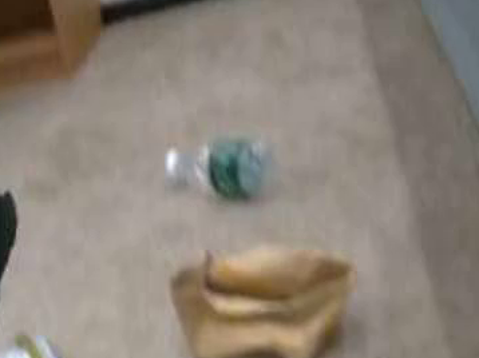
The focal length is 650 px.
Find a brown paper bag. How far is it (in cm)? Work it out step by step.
Position in the image: (270, 299)
Opposite edges: (173, 299), (342, 311)
Apparent span = sqrt((342 - 173)^2 + (311 - 299)^2) = 169 px
True span: about 17.1 cm
Distance from the camera = focal length * true span / apparent span = 650 * 17.1 / 169 = 65.8 cm
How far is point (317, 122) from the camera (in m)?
1.078
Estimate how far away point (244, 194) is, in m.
0.921
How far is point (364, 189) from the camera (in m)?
0.887
